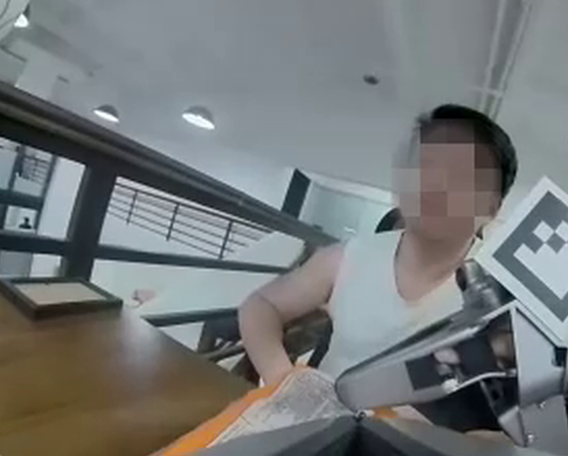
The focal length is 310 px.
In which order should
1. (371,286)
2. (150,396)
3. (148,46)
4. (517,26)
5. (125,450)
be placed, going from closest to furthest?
1. (125,450)
2. (150,396)
3. (371,286)
4. (517,26)
5. (148,46)

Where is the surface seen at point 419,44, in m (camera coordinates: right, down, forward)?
(1.331, -1.998, 2.930)

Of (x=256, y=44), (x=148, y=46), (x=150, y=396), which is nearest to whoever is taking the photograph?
(x=150, y=396)

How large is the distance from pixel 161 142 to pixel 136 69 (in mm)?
1578

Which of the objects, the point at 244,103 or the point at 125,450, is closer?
the point at 125,450

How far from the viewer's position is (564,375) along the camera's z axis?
0.338 ft

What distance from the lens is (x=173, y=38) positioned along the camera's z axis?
4.319m

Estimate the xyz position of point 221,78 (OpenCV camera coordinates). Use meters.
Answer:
(-1.056, -2.398, 4.998)

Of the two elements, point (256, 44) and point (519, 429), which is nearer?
point (519, 429)

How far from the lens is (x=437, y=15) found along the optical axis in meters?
2.492

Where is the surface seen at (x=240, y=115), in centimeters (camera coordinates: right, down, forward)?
(-84.0, -206.8, 584.4)

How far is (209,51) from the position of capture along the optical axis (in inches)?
172.56

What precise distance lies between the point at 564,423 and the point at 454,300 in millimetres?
441

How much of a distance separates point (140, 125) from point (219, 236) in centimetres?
304.7

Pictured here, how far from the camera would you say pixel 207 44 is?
427.6cm

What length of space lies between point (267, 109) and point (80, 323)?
18.147ft

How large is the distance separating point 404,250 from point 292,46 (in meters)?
3.959

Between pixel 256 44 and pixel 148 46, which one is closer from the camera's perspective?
pixel 256 44

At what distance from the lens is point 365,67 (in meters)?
3.634

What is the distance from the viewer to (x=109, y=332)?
0.384m

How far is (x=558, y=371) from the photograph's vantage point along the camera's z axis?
105 millimetres

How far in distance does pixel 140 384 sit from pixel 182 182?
56.0 cm

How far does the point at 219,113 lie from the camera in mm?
6019
